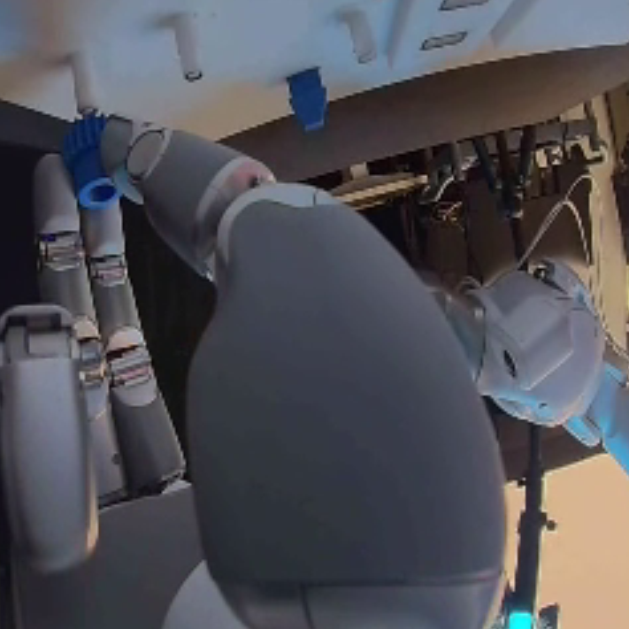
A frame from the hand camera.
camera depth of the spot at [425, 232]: 2.31 m
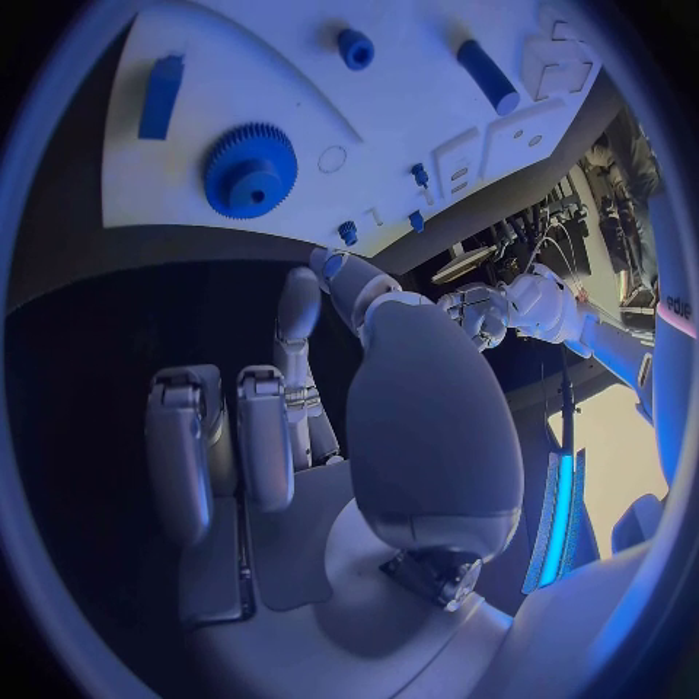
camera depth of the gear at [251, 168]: 0.09 m
